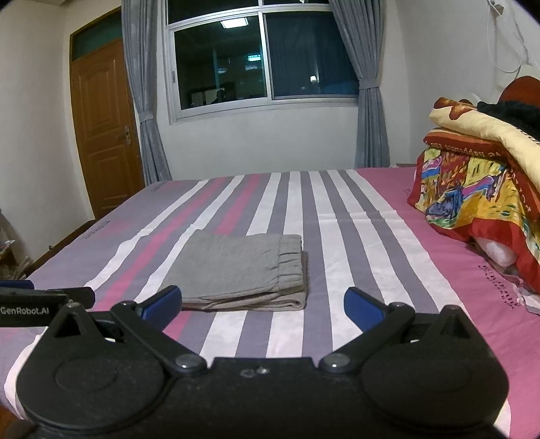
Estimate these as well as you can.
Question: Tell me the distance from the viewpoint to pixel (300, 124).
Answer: Roughly 187 cm

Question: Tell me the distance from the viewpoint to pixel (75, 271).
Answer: Roughly 58 cm

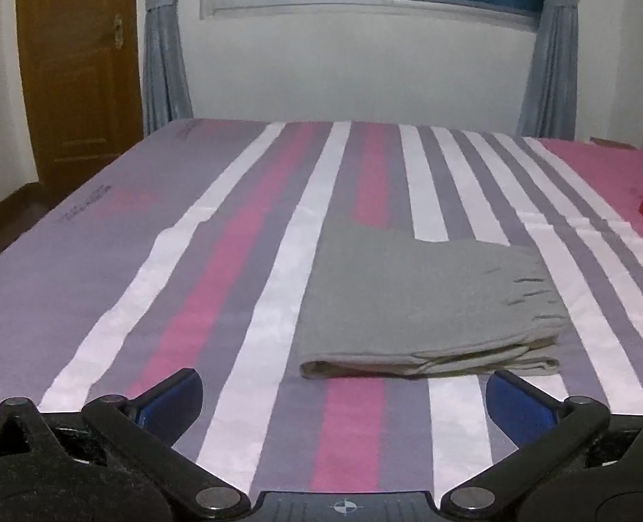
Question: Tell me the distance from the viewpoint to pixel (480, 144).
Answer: Roughly 114 cm

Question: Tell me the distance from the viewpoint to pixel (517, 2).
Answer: Roughly 163 cm

